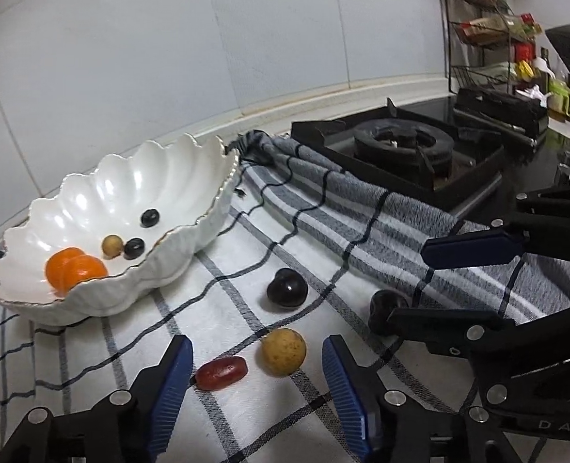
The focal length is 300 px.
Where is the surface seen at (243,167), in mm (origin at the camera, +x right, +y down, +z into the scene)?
(-51, -79, 363)

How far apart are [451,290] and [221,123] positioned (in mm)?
403

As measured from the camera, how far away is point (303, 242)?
25.6 cm

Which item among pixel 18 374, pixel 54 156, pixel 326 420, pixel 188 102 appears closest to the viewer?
pixel 326 420

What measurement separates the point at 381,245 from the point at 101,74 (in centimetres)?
39.9

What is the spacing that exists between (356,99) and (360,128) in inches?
11.15

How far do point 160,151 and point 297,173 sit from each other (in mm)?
184

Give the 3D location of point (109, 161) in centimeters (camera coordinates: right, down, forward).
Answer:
(-23.6, -10.3, 34.9)

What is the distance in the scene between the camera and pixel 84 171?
1.154 feet

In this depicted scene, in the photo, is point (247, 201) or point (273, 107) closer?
point (247, 201)

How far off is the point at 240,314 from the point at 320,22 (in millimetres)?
522

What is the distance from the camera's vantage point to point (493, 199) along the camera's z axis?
27.5 centimetres

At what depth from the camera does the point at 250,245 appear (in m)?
0.260

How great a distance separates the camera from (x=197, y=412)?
14.5 centimetres

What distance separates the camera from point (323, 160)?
0.285m

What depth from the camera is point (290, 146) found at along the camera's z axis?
1.043 ft

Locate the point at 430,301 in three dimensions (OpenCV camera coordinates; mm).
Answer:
(95, 43, 173)

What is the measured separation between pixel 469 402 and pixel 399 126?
1.041 ft

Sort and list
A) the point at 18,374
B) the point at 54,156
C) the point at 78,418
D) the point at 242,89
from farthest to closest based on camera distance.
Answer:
the point at 242,89 → the point at 54,156 → the point at 18,374 → the point at 78,418

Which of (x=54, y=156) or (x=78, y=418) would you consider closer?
(x=78, y=418)

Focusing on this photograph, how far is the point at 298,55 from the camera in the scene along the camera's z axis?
464mm

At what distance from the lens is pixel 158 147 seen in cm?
35.6

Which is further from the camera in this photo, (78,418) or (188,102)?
(188,102)
